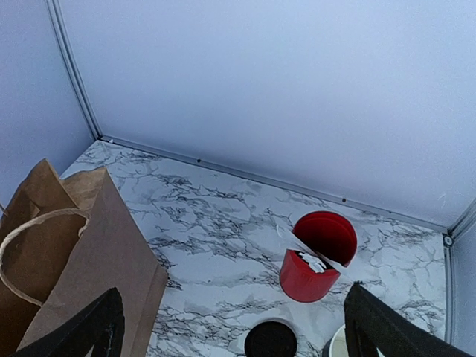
Suppose a robot must pull the bag seen at (78, 245), not push it, so it ends up further off-centre in the image. Which side of the bag seen at (78, 245) should the gripper hold, right or left? left
Seen from the wrist camera, if a straight sideways move brings the gripper against the black lid, which side of the black lid, left or right, stays untouched? right
